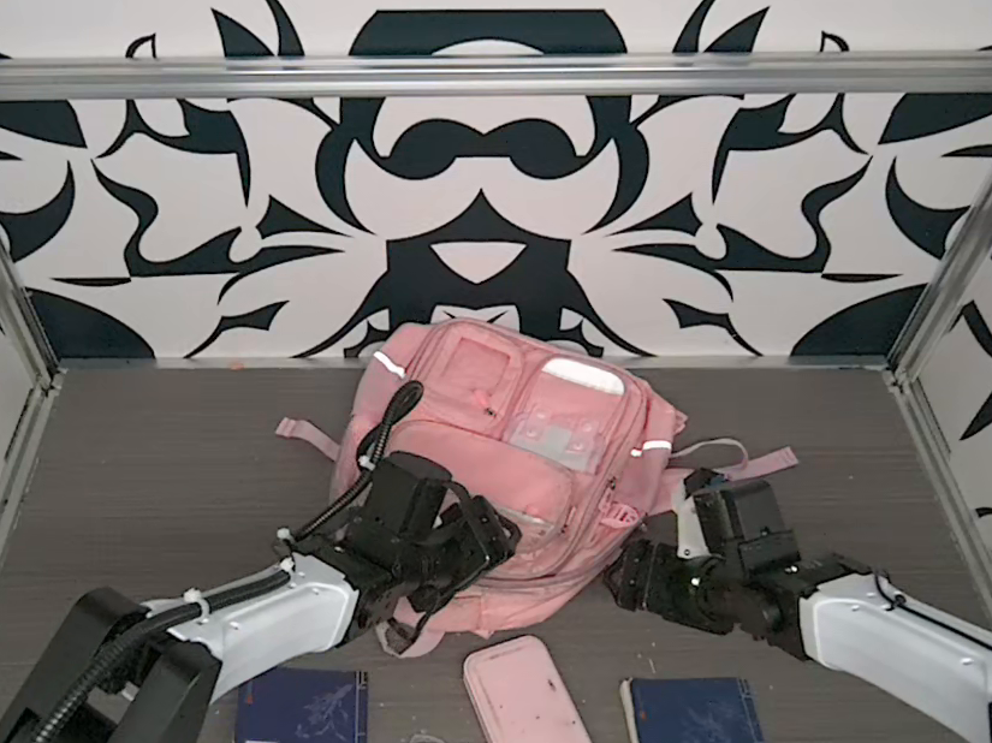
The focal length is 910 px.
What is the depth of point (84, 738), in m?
0.491
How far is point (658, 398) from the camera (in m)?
1.145
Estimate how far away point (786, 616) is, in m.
0.673
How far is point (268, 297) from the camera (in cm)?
120.2
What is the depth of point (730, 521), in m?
0.746
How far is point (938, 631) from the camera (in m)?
0.567
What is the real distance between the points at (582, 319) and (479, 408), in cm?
22.5
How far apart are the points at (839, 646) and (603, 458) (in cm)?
47.1
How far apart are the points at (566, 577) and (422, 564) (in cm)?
23.9
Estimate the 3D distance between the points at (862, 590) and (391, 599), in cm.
34.6
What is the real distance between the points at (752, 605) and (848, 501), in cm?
50.2
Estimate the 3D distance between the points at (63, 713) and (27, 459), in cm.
85.0
